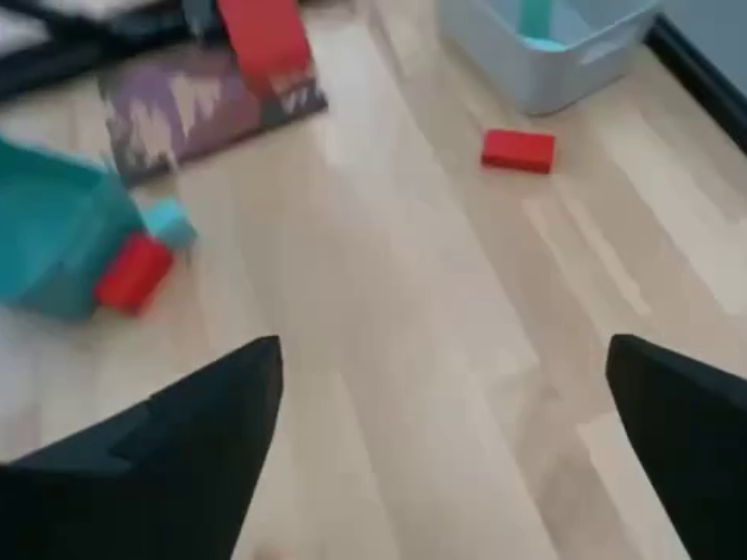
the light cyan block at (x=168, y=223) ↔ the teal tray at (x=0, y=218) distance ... 19.0 centimetres
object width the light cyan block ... 3.4 centimetres
